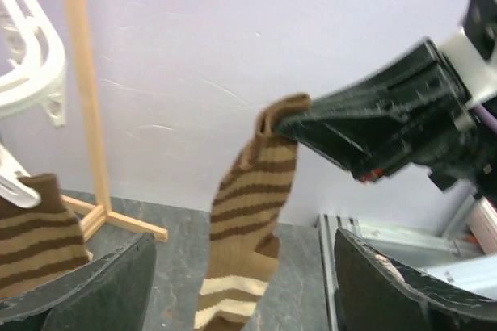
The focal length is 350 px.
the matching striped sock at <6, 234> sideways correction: Left: 16.1 centimetres
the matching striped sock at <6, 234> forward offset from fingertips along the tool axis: 4.8 centimetres
